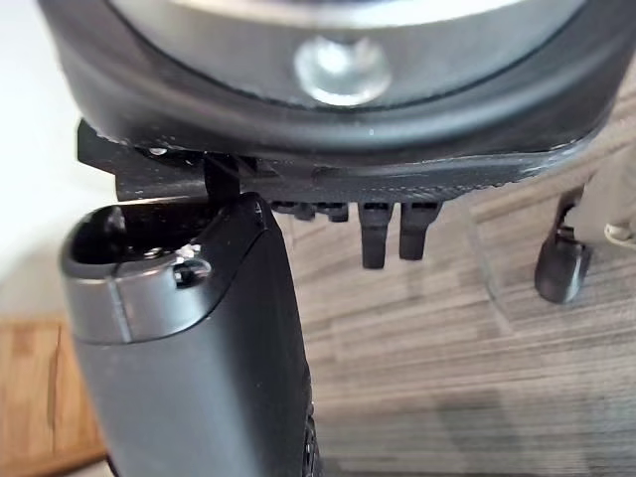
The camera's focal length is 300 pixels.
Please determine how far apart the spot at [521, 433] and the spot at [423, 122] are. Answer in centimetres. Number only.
67.0

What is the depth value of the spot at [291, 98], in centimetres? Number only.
4.8

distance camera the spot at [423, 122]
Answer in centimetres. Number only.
4.8

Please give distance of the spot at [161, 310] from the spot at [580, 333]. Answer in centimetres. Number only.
63.5

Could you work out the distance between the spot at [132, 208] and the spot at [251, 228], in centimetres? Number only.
2.3

